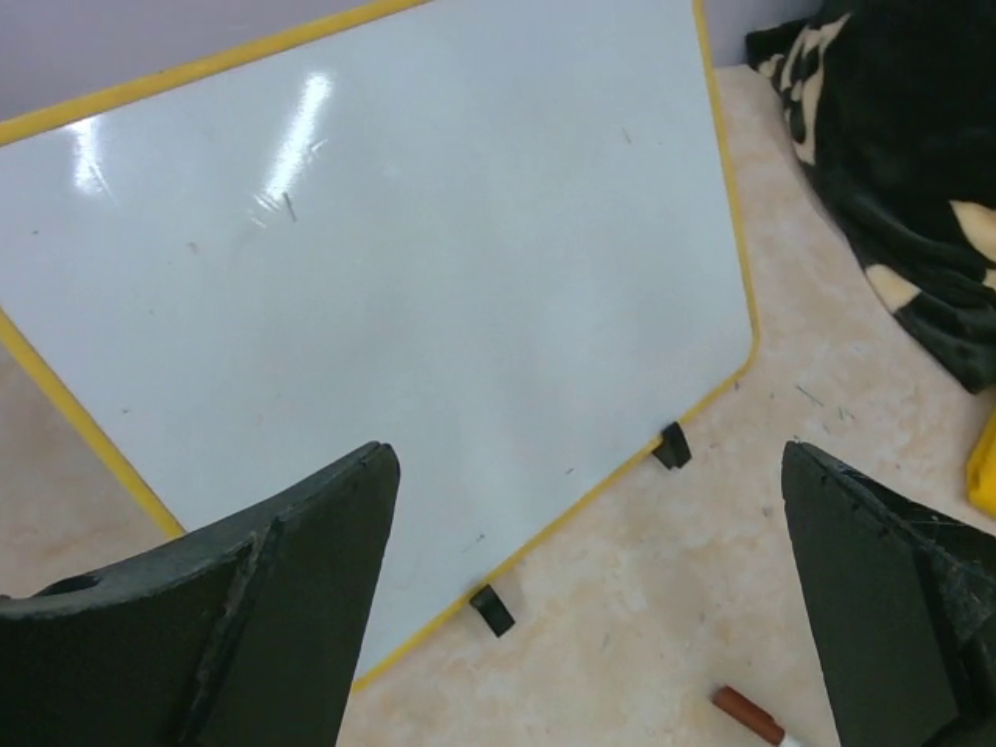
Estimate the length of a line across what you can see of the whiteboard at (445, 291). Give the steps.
True size ≈ 27.8 cm
Opposite edges: (246, 50), (601, 481)
Apparent size = √((601 - 246)² + (481 - 50)²) = 558 px
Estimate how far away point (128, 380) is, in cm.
24.1
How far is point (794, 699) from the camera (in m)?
0.389
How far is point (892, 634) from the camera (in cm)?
9.5
